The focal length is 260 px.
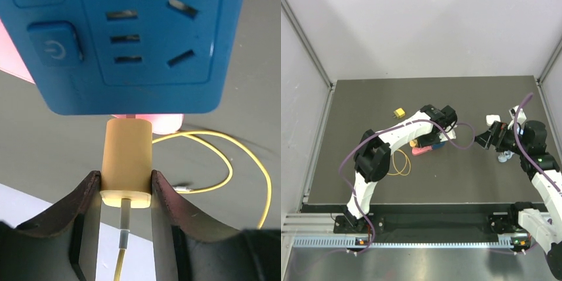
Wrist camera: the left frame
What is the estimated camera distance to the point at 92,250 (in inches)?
3.96

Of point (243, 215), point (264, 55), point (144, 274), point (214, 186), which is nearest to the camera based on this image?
point (264, 55)

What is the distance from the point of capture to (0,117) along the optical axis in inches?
12.13

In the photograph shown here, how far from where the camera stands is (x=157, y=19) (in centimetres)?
5.7

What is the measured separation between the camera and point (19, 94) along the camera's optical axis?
25.7 centimetres

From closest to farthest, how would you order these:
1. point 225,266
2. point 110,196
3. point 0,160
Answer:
point 225,266 < point 110,196 < point 0,160

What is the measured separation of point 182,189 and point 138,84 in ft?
0.883

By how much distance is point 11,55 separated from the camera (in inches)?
5.64

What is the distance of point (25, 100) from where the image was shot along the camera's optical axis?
263 mm

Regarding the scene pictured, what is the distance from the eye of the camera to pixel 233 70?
168 millimetres

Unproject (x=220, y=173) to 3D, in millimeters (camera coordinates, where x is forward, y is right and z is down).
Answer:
(273, 84, 34)

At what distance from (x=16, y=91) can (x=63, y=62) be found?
0.216 m

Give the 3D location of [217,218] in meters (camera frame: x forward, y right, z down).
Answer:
(0.376, 0.112, 0.113)

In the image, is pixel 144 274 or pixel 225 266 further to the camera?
pixel 144 274

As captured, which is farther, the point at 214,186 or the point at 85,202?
the point at 214,186

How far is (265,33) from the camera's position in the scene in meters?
0.144

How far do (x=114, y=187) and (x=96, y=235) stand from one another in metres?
0.030

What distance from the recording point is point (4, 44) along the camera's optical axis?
138mm

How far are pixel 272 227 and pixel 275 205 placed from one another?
303 millimetres

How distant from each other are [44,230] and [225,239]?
0.047m

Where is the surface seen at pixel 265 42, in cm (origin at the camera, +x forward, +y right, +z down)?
(14.9, 7.0, -5.5)

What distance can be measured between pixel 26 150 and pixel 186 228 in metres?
0.351
